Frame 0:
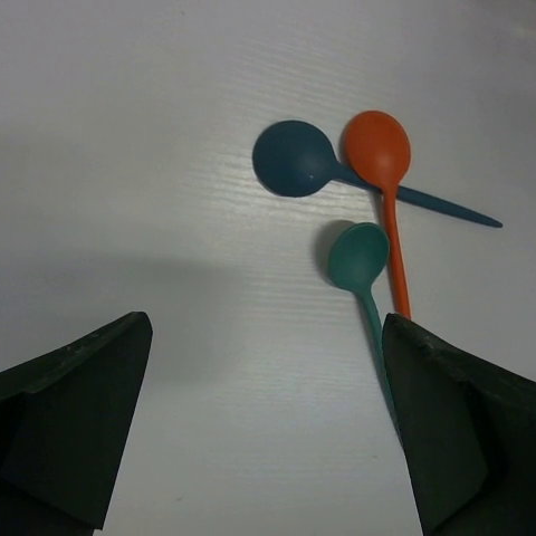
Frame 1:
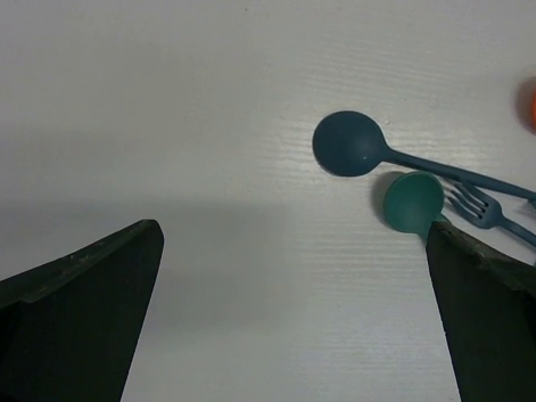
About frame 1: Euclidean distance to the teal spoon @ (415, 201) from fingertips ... 6 in
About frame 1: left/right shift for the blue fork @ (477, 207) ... 5 in right
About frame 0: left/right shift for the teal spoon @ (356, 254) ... 2 in right
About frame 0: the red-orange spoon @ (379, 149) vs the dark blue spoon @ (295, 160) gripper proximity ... The dark blue spoon
